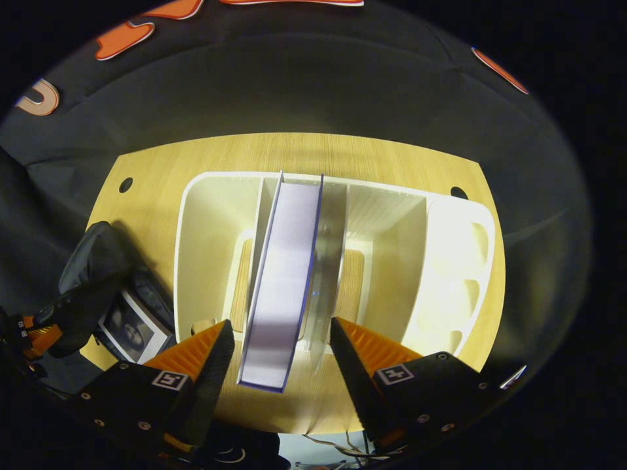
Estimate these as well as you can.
In this image, the depth of the spot at (388, 151) is roughly 41.6 cm.
Seen from the camera, the white plastic bookshelf at (200, 235) lies at a depth of 22.5 cm.
Measured from the camera, the blue-edged book at (281, 286) is 11.2 cm away.
The scene depth at the spot at (272, 237) is 12.0 cm.
Comparing the spot at (189, 237) with the spot at (310, 156), the object at greater depth is the spot at (310, 156).
From the lens, the spot at (268, 185) is about 19.3 cm away.
With the spot at (298, 269) set to zero depth, the spot at (336, 164) sits at 28.7 cm.
